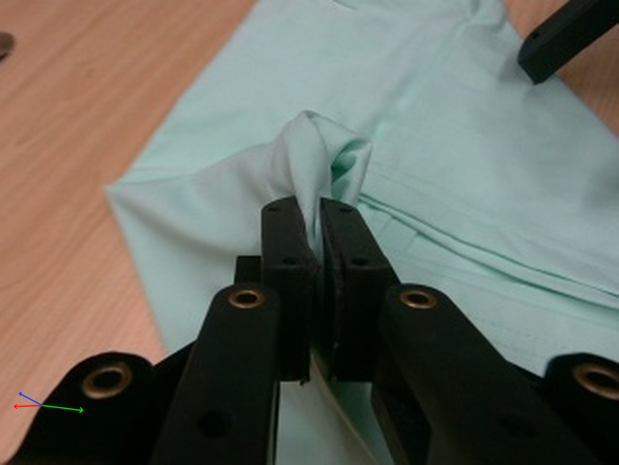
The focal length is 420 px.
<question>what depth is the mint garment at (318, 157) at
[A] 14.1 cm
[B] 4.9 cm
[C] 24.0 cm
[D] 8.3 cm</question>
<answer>[A] 14.1 cm</answer>
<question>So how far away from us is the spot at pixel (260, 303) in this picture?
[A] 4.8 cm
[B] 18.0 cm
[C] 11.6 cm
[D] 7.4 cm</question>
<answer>[D] 7.4 cm</answer>
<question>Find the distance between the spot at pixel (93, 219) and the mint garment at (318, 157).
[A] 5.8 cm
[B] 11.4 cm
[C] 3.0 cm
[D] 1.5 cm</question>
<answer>[B] 11.4 cm</answer>
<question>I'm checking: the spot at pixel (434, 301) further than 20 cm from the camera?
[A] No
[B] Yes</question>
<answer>[A] No</answer>
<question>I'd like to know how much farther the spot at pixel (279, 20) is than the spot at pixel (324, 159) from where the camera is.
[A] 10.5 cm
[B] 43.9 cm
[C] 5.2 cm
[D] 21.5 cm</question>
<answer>[A] 10.5 cm</answer>
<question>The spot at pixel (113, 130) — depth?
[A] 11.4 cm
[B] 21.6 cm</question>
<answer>[B] 21.6 cm</answer>
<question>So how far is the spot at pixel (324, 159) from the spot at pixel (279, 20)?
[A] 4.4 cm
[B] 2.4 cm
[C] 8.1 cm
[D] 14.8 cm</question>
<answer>[D] 14.8 cm</answer>
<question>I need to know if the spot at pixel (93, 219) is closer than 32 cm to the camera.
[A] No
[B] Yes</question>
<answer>[B] Yes</answer>
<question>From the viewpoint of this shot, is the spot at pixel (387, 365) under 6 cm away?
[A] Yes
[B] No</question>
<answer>[B] No</answer>
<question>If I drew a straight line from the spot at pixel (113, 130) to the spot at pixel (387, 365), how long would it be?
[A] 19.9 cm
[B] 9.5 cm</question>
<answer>[A] 19.9 cm</answer>
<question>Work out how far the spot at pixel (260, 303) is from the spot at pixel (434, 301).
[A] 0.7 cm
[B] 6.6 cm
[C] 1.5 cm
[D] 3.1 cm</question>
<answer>[D] 3.1 cm</answer>
